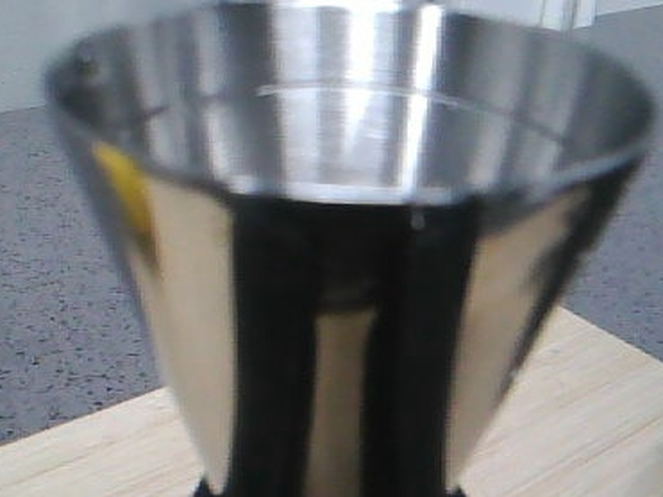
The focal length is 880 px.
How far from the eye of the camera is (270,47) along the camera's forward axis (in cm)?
9.4

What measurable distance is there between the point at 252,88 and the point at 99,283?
28.7 cm

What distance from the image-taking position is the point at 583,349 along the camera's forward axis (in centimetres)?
30.9

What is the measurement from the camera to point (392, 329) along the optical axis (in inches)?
2.16

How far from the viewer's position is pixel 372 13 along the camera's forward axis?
9.7 cm

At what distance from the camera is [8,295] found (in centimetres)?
35.2

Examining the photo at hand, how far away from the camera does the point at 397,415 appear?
0.065m

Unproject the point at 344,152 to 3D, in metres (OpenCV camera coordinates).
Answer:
(0.001, -0.011, 0.101)

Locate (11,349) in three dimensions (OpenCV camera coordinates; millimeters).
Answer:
(-115, 36, 318)

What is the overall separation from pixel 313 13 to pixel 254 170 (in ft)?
0.064

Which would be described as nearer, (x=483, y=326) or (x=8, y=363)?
(x=483, y=326)

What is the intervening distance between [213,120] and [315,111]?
13mm

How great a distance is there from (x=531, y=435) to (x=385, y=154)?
0.188m

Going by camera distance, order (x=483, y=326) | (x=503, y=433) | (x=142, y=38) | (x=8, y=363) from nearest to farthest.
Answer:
(x=483, y=326) < (x=142, y=38) < (x=503, y=433) < (x=8, y=363)

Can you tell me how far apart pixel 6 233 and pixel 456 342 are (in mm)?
376

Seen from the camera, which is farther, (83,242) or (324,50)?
(83,242)

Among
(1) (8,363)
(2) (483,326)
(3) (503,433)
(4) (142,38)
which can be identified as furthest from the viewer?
(1) (8,363)

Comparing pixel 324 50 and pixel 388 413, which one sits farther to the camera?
pixel 324 50

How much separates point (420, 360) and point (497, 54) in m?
0.046

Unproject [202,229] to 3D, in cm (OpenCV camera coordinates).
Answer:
(-0.8, -0.1, 5.2)

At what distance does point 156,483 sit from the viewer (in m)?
0.237

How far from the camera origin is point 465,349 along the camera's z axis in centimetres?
6.2

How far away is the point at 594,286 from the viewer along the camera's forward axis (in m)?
0.389
